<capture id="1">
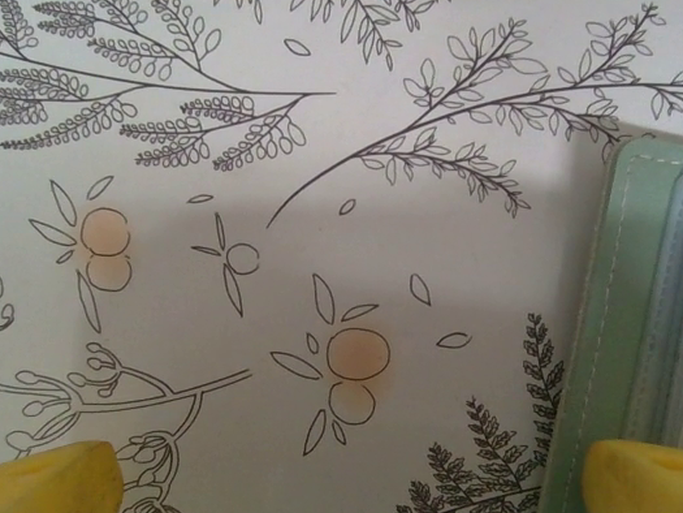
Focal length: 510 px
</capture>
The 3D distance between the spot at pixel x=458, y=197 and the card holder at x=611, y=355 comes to 4.4 cm.
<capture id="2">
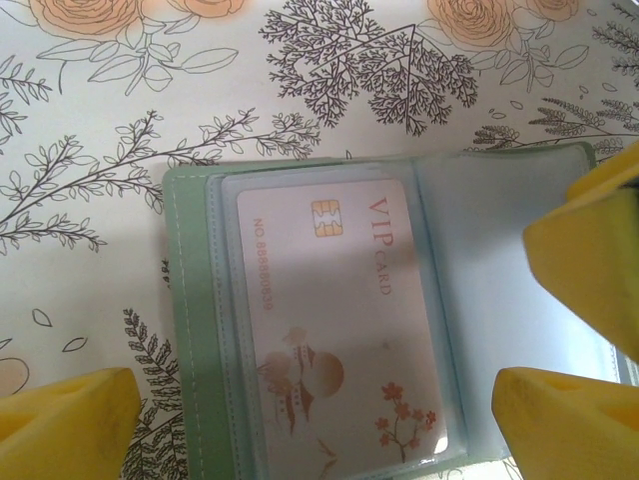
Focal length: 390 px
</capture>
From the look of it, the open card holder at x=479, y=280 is 13.2 cm from the camera.
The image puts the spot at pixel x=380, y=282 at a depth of 12.1 cm.
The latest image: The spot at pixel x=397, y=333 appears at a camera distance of 12.0 cm.
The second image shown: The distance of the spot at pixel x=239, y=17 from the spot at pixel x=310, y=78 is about 3.5 cm.
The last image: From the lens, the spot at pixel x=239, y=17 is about 14.2 cm away.
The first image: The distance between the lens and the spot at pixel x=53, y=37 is 10.8 cm.
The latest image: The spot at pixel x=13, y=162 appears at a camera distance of 11.9 cm.
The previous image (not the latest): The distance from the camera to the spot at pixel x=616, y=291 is 9.9 cm.
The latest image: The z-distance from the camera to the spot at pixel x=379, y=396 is 11.5 cm.
